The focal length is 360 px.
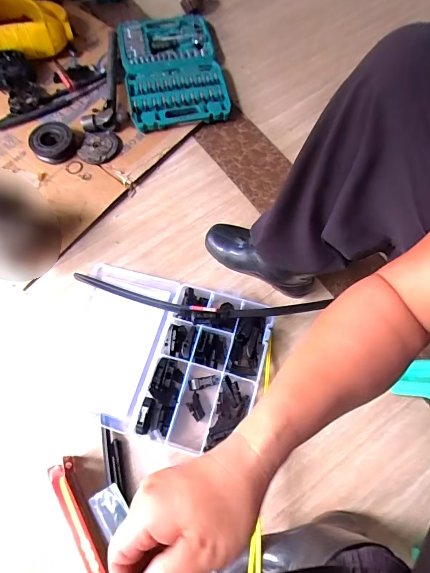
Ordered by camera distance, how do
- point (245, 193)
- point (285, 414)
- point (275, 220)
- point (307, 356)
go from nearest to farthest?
point (285, 414) < point (307, 356) < point (275, 220) < point (245, 193)

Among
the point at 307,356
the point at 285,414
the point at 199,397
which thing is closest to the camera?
the point at 285,414

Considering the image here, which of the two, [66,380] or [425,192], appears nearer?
[425,192]

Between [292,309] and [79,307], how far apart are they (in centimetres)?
44.4

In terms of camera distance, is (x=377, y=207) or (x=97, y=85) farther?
(x=97, y=85)

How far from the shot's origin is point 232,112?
92.7 cm

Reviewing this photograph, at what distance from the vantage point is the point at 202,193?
33.95 inches

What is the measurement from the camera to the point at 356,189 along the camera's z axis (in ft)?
1.303

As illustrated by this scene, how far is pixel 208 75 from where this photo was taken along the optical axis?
0.940m

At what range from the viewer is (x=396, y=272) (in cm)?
33.2

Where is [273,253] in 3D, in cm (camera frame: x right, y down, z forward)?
(9.2, -5.1, 56.0)

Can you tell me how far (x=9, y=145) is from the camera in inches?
35.16

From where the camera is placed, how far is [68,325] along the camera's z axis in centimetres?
75.8

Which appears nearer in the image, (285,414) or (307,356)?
(285,414)

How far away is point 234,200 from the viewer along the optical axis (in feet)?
2.810

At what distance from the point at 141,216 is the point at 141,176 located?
10.3 cm

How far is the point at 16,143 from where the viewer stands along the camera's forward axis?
2.930 ft

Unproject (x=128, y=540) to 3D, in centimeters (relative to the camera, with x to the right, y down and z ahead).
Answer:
(-5.7, 16.6, 23.5)

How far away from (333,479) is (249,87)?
98.0cm

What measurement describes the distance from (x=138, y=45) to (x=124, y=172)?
0.362 m

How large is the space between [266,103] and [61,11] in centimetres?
57.1

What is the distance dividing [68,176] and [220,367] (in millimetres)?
575

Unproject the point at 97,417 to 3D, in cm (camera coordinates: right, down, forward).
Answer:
(-22.5, 25.2, 68.8)
